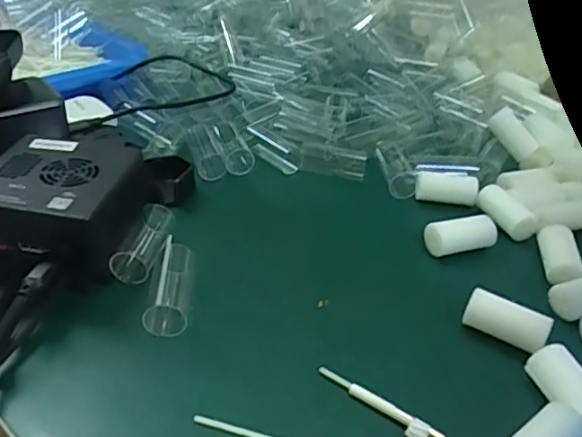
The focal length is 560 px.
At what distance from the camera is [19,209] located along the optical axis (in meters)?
0.279

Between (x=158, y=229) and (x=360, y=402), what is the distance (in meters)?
0.158

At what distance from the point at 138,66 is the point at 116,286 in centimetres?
28.1

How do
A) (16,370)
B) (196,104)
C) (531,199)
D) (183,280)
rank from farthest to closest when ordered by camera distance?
(196,104), (531,199), (183,280), (16,370)

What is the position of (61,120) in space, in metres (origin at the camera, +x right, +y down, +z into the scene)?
(-0.164, -0.070, 0.404)

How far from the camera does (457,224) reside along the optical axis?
347 millimetres

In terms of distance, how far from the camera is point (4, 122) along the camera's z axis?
367 millimetres

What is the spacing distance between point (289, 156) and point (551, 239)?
0.186 m

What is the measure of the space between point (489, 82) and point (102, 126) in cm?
34.0

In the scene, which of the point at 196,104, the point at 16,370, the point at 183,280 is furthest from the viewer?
the point at 196,104

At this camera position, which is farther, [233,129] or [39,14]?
[39,14]

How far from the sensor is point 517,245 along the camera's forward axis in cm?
36.5

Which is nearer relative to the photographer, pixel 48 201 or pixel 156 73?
pixel 48 201

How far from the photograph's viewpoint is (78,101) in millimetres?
435

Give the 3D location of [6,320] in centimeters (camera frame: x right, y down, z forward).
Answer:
(-12.7, 4.5, 25.1)

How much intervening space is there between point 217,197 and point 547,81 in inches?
12.78

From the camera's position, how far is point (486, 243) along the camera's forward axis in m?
0.351

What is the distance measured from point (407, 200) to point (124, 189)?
19.6 cm

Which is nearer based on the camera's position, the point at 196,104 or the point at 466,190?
the point at 466,190

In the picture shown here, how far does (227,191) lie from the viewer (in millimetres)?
402

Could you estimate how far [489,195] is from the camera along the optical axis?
382 mm

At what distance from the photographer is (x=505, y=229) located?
14.23 inches

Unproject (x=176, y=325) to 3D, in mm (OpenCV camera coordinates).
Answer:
(-56, 52, 276)
